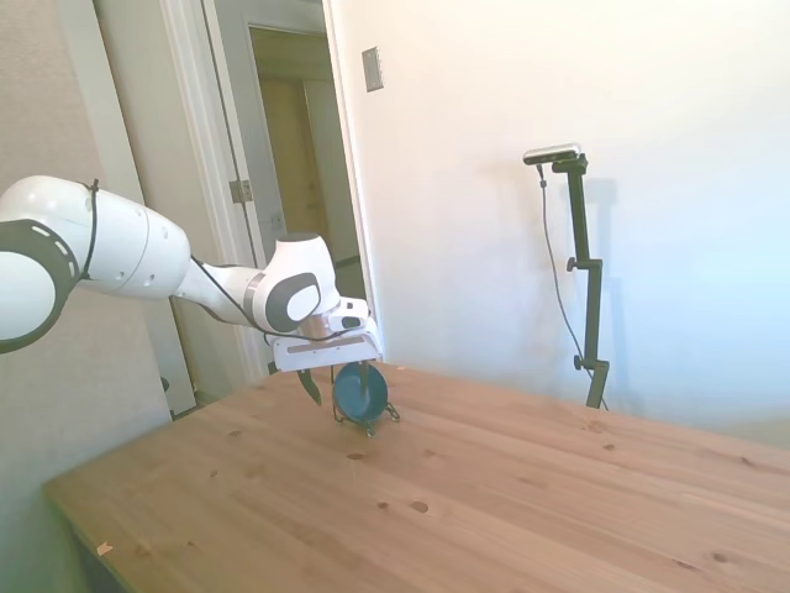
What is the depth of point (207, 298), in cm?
75.3
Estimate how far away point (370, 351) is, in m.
0.88
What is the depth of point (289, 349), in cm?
87.7
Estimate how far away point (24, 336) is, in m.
0.39
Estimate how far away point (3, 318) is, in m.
0.37
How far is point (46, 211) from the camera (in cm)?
44.9
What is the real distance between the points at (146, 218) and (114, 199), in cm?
3.6
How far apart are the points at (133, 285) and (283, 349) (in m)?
0.37
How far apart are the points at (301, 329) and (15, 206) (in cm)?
45.6
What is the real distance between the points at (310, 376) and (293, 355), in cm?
5.9
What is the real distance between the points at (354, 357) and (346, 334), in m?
0.06
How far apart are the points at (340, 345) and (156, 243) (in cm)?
40.8
